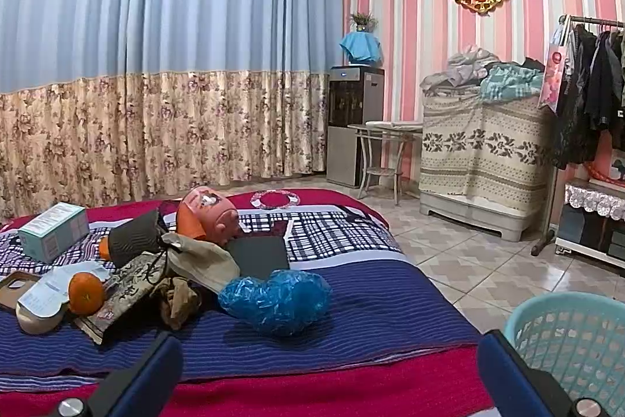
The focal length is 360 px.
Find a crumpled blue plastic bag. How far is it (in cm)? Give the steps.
Pixel: (276, 300)
Opposite edges: (217, 302), (330, 302)
Size in the image = 330 - 217 = 113 px
Physical size ~ 10.2 cm
Depth = focal length * physical size / size in the image = 360 * 10.2 / 113 = 32.5 cm
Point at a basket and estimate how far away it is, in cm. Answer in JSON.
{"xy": [611, 358], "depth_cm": 33.8}
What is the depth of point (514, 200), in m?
1.833
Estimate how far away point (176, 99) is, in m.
2.323
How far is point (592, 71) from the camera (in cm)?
128.7
